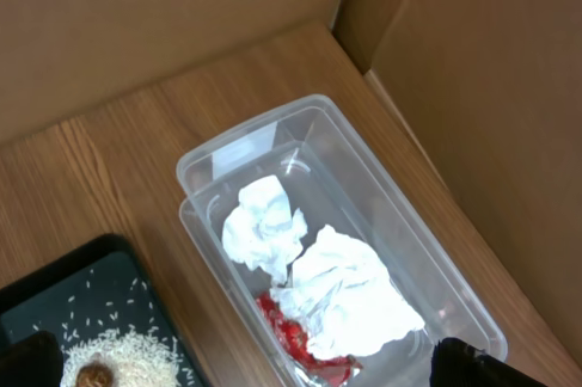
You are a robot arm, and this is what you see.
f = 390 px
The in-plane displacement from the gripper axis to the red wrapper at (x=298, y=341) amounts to 2 inches right and 9 inches down.
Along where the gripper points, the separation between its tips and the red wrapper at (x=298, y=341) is 9 inches.
